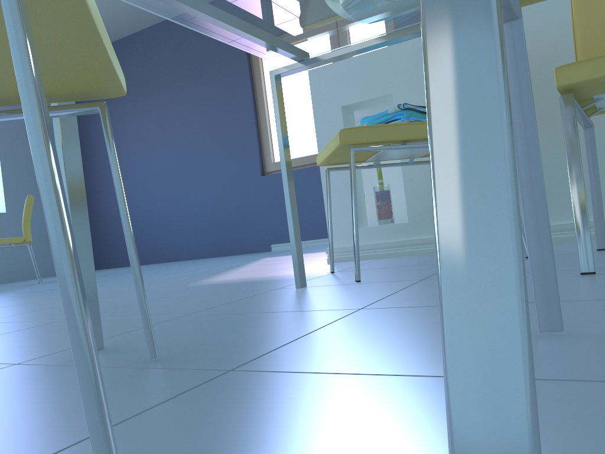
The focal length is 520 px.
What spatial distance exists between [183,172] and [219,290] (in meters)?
4.07

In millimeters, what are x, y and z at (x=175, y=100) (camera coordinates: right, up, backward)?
(-1309, 1309, -5411)

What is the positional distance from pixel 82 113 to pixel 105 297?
51.1 inches

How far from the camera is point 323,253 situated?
3.08 metres

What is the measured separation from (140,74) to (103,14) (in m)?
0.70

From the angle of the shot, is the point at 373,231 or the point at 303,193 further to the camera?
the point at 303,193

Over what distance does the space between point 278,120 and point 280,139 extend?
0.16 feet

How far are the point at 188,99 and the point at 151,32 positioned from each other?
0.89 meters

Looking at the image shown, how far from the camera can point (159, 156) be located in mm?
5562

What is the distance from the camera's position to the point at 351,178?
1.28 meters

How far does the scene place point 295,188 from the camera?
187 inches

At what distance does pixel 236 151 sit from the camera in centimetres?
507

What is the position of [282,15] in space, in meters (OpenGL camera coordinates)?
(-0.04, 0.43, -1.06)

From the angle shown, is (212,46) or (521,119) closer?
(521,119)

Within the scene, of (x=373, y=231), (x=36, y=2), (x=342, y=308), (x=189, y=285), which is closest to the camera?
(x=36, y=2)

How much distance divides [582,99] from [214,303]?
2.94 ft

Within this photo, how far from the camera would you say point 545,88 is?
1.73 m

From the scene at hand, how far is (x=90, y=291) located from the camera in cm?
78

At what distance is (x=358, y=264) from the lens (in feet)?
4.18

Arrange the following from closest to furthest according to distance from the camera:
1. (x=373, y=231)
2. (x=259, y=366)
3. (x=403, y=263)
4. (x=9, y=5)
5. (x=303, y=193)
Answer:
(x=9, y=5), (x=259, y=366), (x=403, y=263), (x=373, y=231), (x=303, y=193)

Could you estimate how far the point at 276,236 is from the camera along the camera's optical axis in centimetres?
489

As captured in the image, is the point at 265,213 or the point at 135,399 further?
the point at 265,213

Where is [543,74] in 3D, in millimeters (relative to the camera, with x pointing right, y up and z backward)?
(796, 505, -1732)
